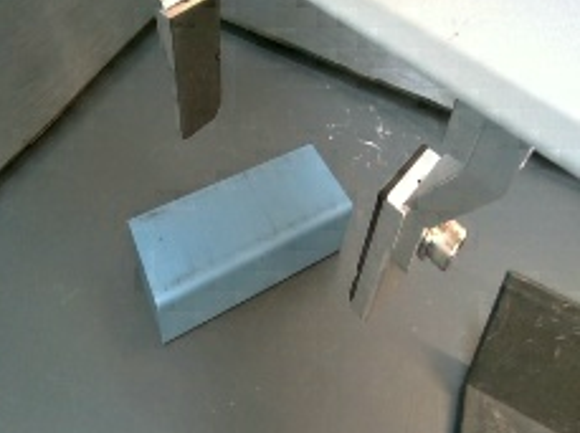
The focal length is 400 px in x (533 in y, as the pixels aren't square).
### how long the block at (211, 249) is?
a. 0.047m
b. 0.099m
b

